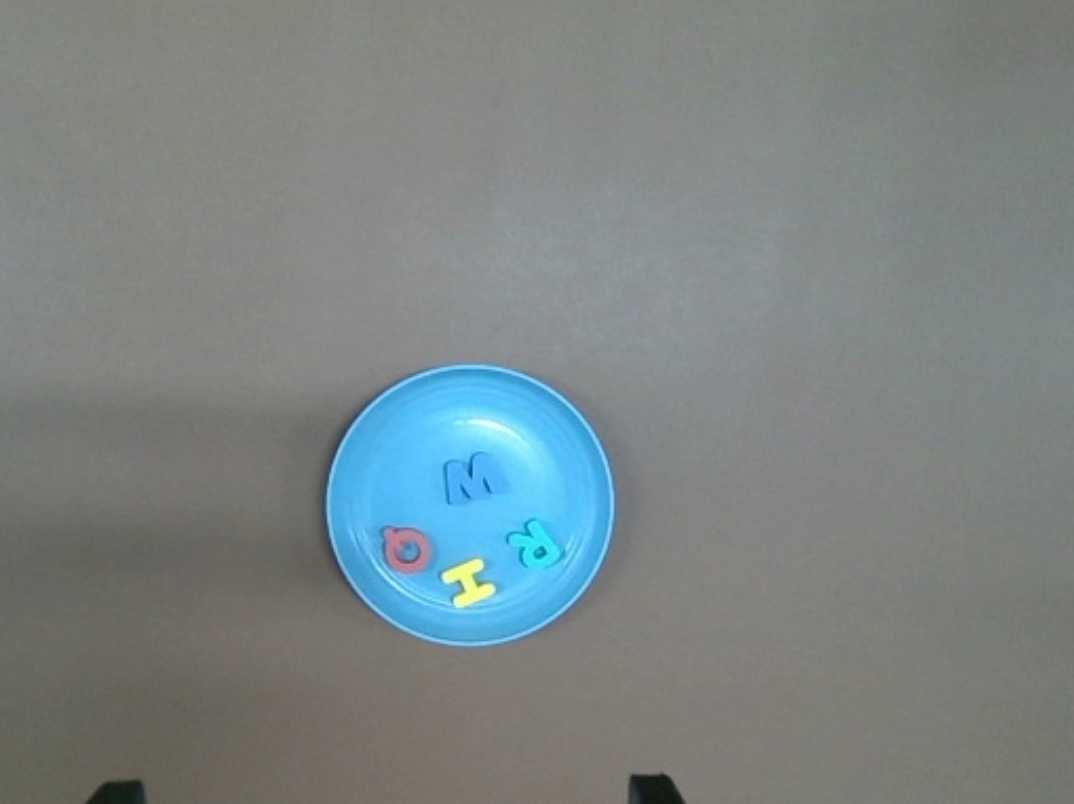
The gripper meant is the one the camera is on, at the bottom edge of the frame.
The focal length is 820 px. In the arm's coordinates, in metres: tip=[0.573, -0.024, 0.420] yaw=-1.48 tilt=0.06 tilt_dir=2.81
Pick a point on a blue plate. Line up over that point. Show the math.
Blue plate: pixel (469, 488)
Going straight down, the gripper lands at: (436, 474)
Error right in the picture ≈ 0.023 m
Error up in the picture ≈ -0.010 m
Picture right, in the arm's axes = (cos(yaw), sin(yaw)) = (cos(-1.48), sin(-1.48)) = (0.091, -0.996)
Picture up, in the arm's axes = (-sin(yaw), cos(yaw)) = (0.996, 0.091)
Move = error right × picture right + error up × picture up = 0.023 × (0.091, -0.996) + (-0.010) × (0.996, 0.091) = (-0.008, -0.024) m
Target = tip + move = (0.573, -0.024) + (-0.008, -0.024) = (0.565, -0.048) m
Length of the move = √((-0.008)² + (-0.024)²) = 0.025 m
Lined up to begin with (within 0.02 m)? 0.025 ≥ 0.02, so no
